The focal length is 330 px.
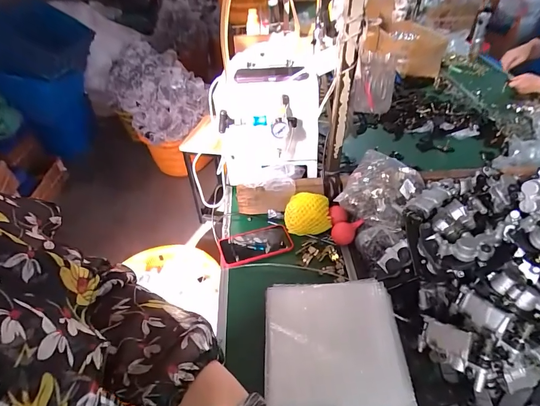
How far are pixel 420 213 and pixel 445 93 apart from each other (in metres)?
0.888

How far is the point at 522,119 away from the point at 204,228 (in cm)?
146.8

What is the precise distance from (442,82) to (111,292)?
151.3 centimetres

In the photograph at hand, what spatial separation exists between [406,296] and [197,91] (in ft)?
6.024

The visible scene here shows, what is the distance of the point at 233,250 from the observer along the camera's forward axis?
103.4 centimetres

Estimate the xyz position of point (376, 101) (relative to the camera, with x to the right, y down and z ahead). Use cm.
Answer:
(21.0, -19.9, 66.2)

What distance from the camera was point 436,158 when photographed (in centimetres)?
103.2

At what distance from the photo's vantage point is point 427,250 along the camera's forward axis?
62.9cm

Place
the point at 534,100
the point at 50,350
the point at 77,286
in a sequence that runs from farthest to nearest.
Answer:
the point at 534,100 > the point at 77,286 > the point at 50,350

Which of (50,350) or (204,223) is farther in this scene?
(204,223)

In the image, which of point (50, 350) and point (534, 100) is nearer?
point (50, 350)

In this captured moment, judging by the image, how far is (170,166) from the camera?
6.982ft

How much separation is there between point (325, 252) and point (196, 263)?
75.0 cm

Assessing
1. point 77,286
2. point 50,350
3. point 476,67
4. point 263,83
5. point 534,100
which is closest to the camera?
point 50,350

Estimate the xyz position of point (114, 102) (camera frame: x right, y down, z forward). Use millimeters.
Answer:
(-1113, -717, 2401)

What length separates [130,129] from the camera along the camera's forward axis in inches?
99.60

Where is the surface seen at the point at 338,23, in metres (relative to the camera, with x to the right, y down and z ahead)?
(0.125, -0.328, 0.614)

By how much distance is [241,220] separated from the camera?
83.1 cm

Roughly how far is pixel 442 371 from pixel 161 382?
1.638 ft

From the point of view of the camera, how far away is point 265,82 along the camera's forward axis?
0.771 meters

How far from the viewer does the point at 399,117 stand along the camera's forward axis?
114.2 centimetres

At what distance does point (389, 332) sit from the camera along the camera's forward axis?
0.530 m

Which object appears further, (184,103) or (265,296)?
(184,103)
